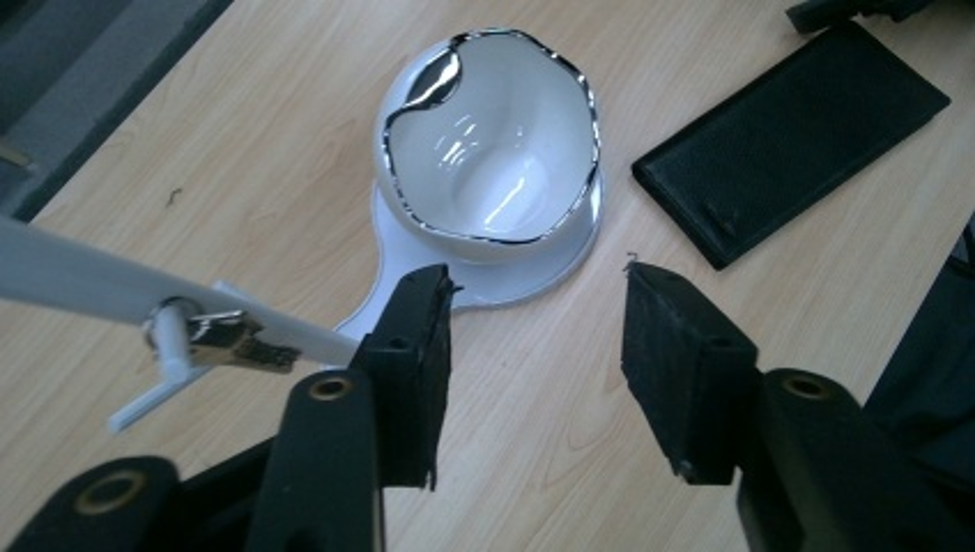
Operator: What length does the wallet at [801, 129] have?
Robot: 19.0 centimetres
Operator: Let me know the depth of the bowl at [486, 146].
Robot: 35.9 centimetres
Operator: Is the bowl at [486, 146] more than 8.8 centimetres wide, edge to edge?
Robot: yep
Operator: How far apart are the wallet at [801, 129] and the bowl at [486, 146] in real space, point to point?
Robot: 21.4 centimetres
